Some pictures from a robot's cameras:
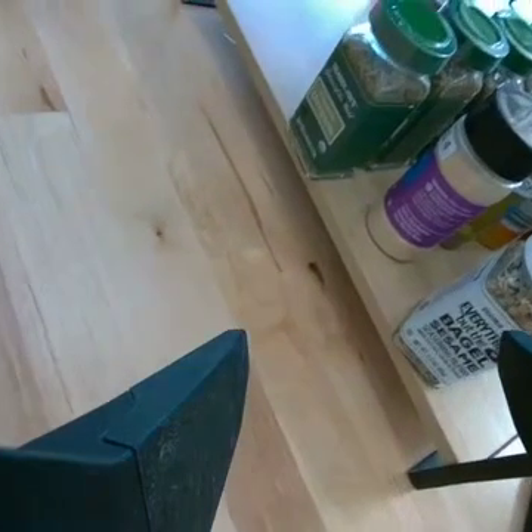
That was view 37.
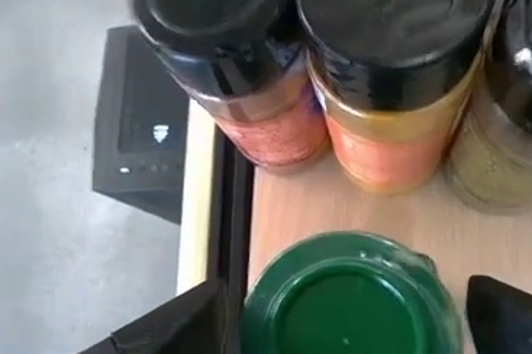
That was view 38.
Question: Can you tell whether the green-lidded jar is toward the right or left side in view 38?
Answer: right

